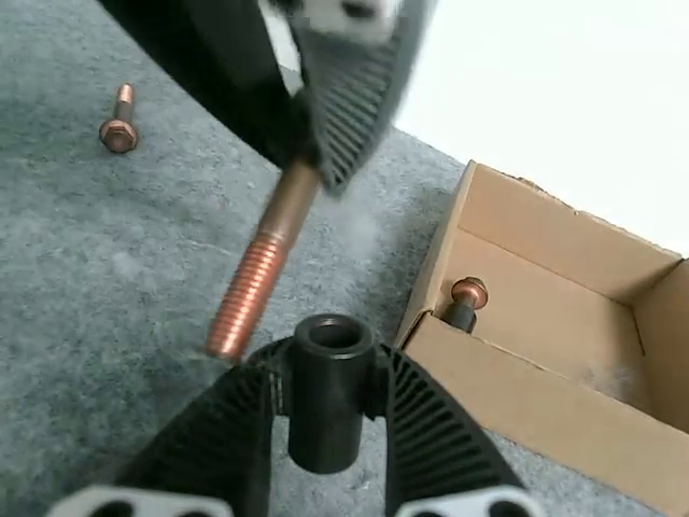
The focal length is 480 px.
Moving sideways at a steady speed, the cardboard box seen at (573, 365) would exit the picture quickest by heading which way, right or left? -> right
Pushing it away from the image centre, which direction does the cardboard box seen at (573, 365) go: right or left? -> right
